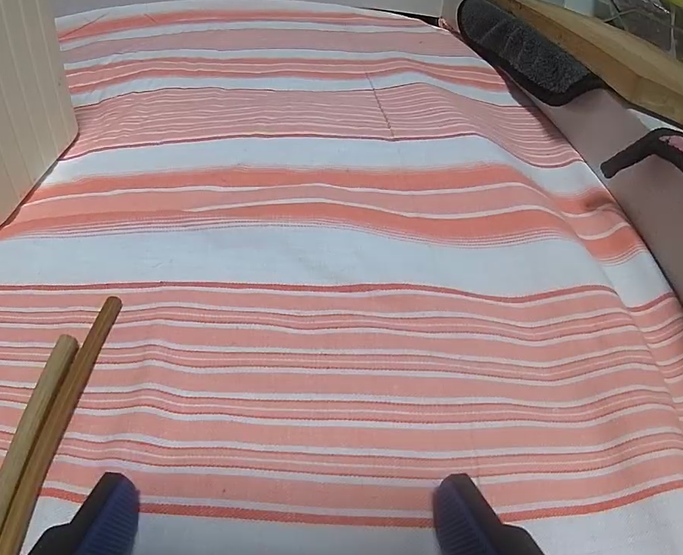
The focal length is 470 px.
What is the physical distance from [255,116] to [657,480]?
0.840ft

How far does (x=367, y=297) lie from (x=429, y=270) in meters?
0.028

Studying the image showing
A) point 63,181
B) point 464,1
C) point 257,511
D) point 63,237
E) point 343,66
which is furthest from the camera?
point 464,1

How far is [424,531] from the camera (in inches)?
4.08

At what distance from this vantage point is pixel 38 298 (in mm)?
148

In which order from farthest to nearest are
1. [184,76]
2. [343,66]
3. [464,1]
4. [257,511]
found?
[464,1], [343,66], [184,76], [257,511]

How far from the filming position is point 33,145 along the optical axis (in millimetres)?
198

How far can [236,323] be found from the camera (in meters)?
0.147

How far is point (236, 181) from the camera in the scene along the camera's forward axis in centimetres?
20.6

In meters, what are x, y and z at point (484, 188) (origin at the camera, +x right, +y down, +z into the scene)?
(0.067, -0.042, 0.210)

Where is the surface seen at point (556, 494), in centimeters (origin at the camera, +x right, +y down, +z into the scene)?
(6.2, 5.8, 11.2)

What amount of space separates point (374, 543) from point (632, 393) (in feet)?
0.329

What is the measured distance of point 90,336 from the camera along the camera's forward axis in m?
0.137

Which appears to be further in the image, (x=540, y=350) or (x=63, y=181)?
(x=63, y=181)

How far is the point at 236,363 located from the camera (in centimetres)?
13.6

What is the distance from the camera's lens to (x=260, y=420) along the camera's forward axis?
0.403 feet

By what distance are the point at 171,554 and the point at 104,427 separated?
43 millimetres

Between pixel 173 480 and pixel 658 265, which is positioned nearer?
pixel 173 480

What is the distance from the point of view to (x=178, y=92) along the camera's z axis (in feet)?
0.943

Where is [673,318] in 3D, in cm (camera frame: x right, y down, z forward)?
(13.9, 1.1, 15.9)

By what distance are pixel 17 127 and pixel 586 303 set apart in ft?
0.860

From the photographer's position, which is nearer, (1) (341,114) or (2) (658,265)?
(2) (658,265)

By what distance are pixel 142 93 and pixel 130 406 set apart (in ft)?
0.811
